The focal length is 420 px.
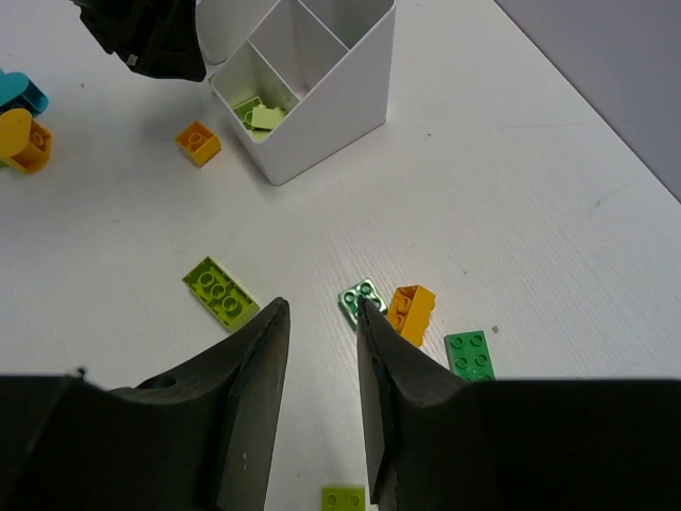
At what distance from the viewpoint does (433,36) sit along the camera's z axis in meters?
0.482

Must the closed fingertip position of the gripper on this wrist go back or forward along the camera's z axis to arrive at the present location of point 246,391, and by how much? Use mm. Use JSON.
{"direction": "back", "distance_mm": 67}

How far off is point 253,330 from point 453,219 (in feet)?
1.035

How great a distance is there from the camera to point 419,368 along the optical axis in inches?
3.37

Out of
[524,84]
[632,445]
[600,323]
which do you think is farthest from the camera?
[524,84]

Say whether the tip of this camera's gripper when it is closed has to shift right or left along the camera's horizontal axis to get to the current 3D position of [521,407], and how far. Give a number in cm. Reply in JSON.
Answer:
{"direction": "right", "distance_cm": 2.1}

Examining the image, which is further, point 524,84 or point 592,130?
point 524,84

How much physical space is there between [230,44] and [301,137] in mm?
192

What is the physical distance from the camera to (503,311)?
0.357 meters

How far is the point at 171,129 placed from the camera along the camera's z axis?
1.496 ft

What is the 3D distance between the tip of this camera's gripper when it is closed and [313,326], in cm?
21.8

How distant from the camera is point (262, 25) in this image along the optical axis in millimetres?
370

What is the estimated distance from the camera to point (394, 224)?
1.295 feet

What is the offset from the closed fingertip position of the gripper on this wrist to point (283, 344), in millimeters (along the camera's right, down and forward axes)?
(-13, 11, -12)

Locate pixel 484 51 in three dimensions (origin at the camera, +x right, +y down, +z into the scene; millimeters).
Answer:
(163, -238, 468)

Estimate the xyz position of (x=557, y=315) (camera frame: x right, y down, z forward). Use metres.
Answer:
(0.184, 0.046, 0.352)

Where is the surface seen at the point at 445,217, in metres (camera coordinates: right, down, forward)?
(0.099, -0.042, 0.394)

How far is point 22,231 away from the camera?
41.9 cm

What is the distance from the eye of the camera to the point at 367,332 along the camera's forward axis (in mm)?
111

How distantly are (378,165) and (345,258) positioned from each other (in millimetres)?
106

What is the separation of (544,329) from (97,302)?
399 millimetres

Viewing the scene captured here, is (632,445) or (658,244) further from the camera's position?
(658,244)

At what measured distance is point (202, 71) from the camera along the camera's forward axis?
1.227ft

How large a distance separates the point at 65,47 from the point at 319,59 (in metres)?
0.361

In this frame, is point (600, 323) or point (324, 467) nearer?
point (324, 467)

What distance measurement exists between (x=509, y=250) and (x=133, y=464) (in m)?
0.376

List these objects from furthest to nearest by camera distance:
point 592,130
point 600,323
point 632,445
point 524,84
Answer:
point 524,84 → point 592,130 → point 600,323 → point 632,445
